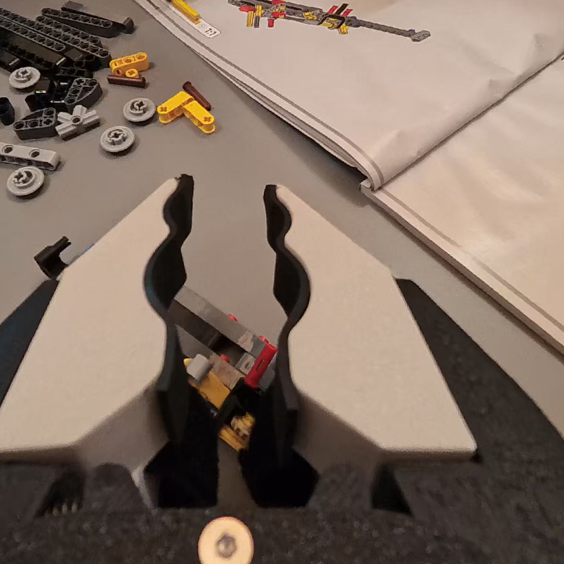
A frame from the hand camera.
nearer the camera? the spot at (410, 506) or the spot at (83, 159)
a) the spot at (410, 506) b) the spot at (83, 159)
a) the spot at (410, 506)

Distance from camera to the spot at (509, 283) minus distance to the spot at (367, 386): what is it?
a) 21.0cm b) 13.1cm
b) 13.1cm

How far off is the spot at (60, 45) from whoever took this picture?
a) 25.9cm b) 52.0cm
a) 25.9cm

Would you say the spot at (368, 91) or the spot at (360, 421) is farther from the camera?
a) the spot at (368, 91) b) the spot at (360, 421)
a) the spot at (368, 91)

